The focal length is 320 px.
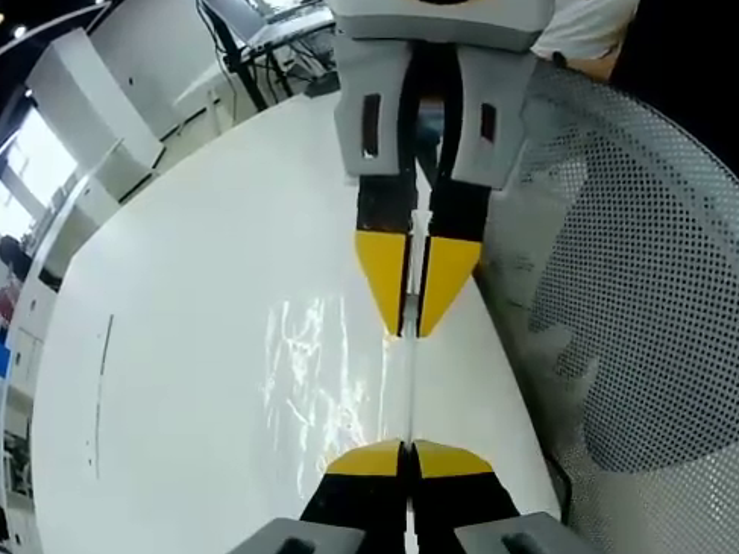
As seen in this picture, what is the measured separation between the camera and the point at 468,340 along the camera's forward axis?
239 millimetres

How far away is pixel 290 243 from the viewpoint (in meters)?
0.367

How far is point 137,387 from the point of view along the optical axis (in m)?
0.339

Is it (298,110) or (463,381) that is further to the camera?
(298,110)

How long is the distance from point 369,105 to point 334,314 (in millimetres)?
207

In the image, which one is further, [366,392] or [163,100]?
[163,100]

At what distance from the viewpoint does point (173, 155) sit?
10.327 feet

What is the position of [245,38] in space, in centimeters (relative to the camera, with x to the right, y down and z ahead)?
(-30.6, -55.1, 55.4)

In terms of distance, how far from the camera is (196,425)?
278 mm

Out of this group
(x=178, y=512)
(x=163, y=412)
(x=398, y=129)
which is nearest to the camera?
(x=398, y=129)

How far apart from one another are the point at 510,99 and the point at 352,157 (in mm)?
68

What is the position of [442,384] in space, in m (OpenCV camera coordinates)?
(0.054, 0.081, 0.227)

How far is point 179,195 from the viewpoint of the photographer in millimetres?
594

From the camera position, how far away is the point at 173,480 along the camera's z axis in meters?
0.250

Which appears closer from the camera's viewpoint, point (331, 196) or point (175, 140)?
point (331, 196)

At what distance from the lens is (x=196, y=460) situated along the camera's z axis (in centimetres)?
25.6

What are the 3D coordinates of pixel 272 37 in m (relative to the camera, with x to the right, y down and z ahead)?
(-0.251, -0.575, 0.590)

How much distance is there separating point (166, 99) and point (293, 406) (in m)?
4.900

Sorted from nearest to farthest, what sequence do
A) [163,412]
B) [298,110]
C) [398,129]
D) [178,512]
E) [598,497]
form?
[398,129]
[598,497]
[178,512]
[163,412]
[298,110]

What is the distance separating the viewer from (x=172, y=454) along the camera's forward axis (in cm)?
26.8

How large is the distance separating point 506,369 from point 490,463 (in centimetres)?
7.1

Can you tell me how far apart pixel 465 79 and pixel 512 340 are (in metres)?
0.210

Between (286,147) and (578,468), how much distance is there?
0.581m
